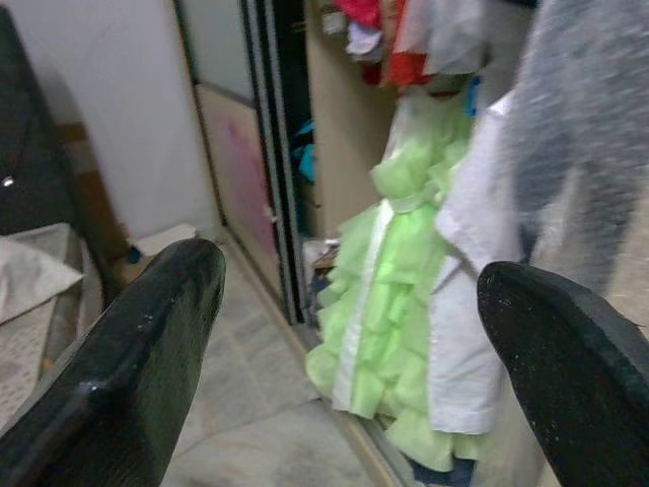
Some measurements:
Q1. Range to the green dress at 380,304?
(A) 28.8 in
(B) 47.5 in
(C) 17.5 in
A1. (A) 28.8 in

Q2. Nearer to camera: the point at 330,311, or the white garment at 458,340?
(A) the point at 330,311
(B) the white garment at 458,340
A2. (B) the white garment at 458,340

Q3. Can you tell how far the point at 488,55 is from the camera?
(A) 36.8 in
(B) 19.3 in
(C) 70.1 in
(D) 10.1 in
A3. (B) 19.3 in

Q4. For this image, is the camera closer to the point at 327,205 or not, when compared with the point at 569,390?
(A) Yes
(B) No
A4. (B) No

